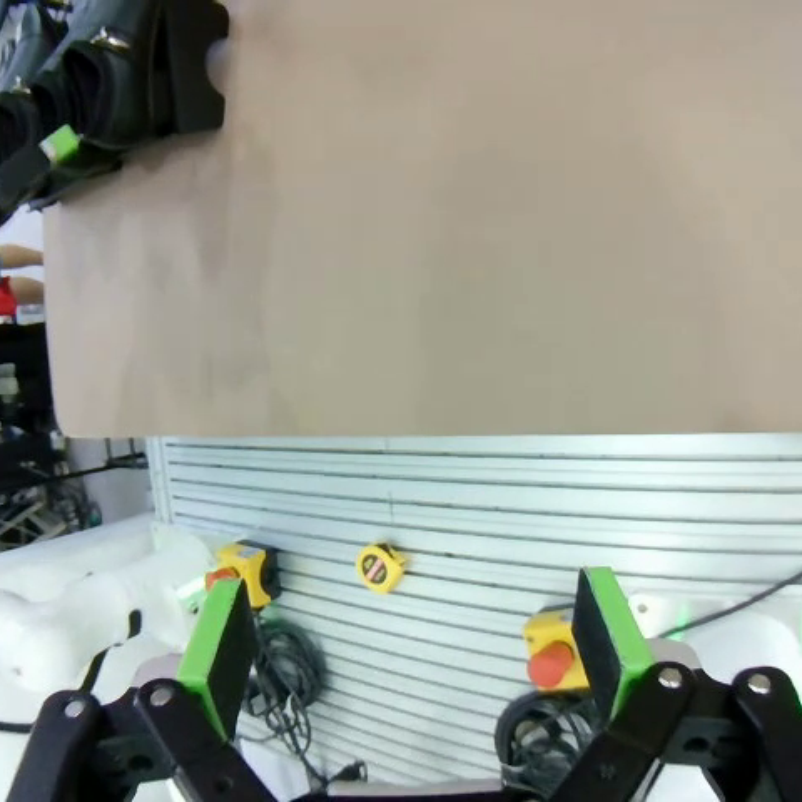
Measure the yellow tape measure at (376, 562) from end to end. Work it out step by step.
Actual span ≈ 6.1 cm
Opposite edges: (362, 549), (397, 583)
Apparent span = √((397 - 362)² + (583 - 549)²) = 49 px
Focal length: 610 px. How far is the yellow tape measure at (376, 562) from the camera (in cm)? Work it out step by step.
Depth = focal length · actual span / apparent span = 610 · 6.1 / 49 = 75.9 cm
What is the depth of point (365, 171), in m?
0.526
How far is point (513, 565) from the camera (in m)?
0.654
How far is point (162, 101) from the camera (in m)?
0.570
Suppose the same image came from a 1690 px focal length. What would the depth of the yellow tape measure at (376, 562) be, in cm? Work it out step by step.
Depth = focal length · actual span / apparent span = 1690 · 6.1 / 49 = 210.4 cm
